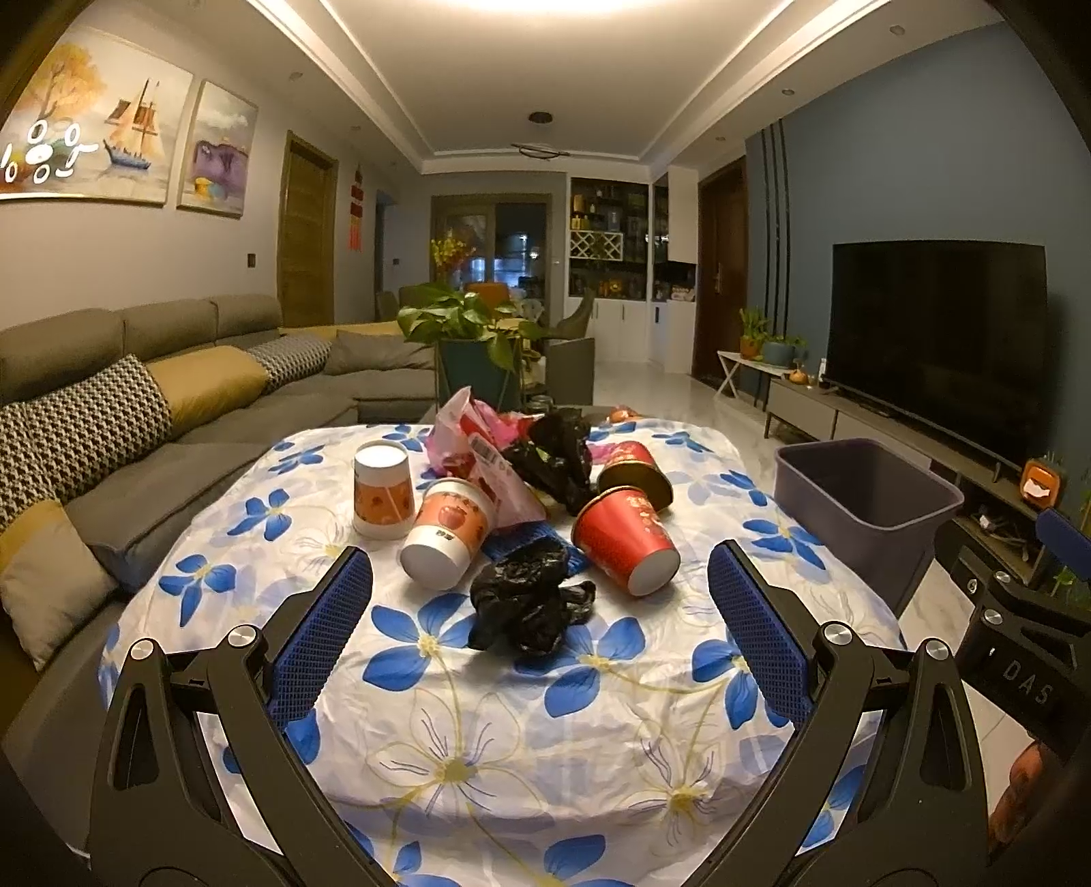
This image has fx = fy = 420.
- How much jaw opening does the red cup at 619,531 require? Use cm.
- 6.5 centimetres.
- Which of these two is further from the camera: the red cup at 619,531, the grey bin at 877,510?
- The grey bin.
- How far off is the potted plant at 755,325 from whoever took this picture? Use cm.
- 277.1 centimetres.
- Work out how far the red cup at 619,531 is from the potted plant at 755,325. Use cm.
- 303.5 centimetres.
